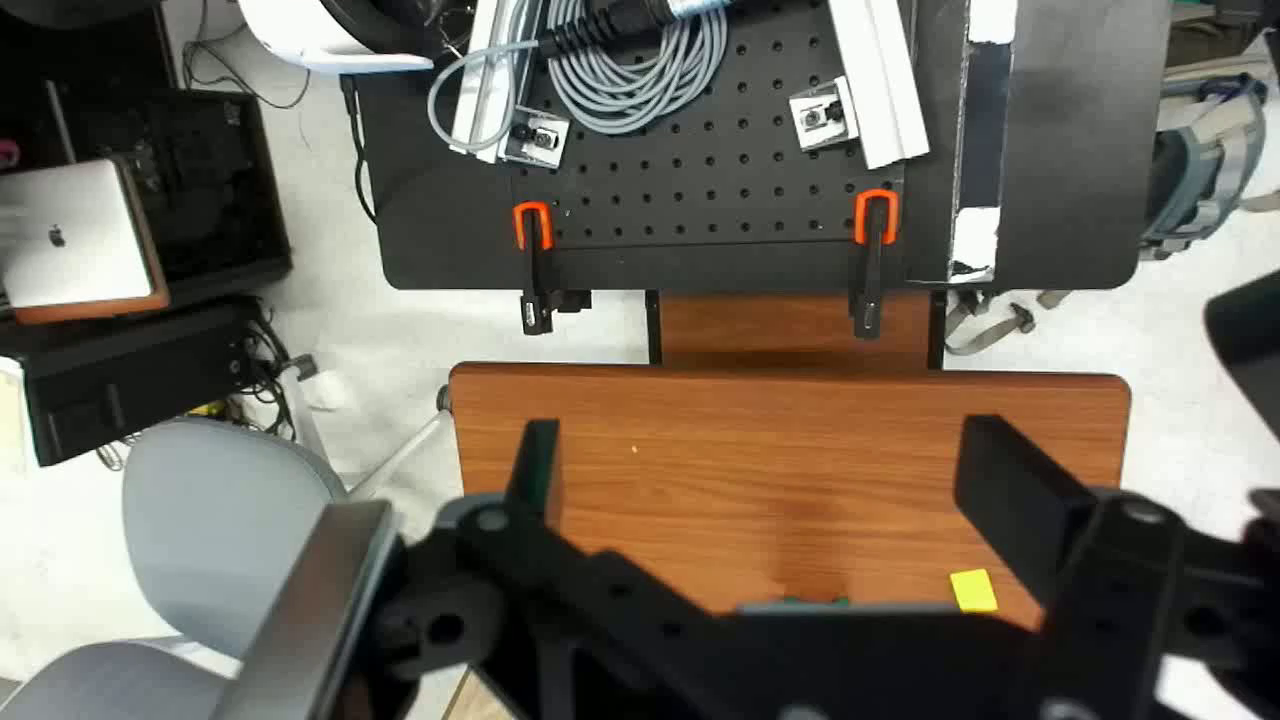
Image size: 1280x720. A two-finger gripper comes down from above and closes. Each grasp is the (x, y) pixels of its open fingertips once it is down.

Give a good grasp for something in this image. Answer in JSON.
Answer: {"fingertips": [[843, 263], [896, 266]]}

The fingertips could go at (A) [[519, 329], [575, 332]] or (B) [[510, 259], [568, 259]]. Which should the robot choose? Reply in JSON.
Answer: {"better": "B", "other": "off_balance"}

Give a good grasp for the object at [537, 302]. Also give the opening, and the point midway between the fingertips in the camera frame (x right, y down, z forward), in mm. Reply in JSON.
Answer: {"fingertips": [[512, 266], [566, 265]], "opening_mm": 52, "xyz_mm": [-88, -84, 632]}

